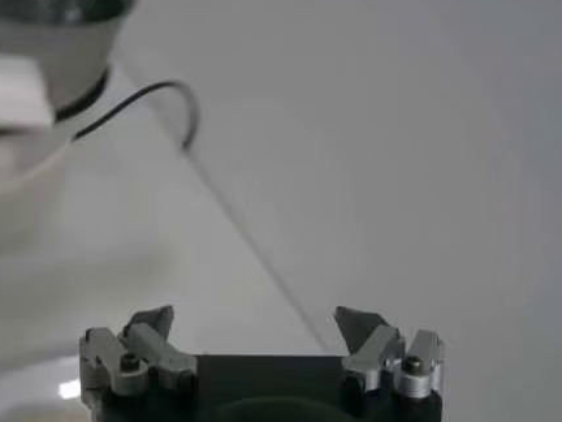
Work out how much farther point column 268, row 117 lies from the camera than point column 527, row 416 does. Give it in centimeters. Around 15.5 centimeters.
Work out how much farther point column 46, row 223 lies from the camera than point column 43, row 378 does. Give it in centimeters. Around 7.9 centimeters.
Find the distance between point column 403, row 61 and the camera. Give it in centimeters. Around 41.2 centimeters.
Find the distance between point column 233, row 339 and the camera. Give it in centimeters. Around 39.8 centimeters.
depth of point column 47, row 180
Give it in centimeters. Around 37.7 centimeters.
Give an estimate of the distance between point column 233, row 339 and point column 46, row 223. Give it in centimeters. Around 19.9 centimeters.
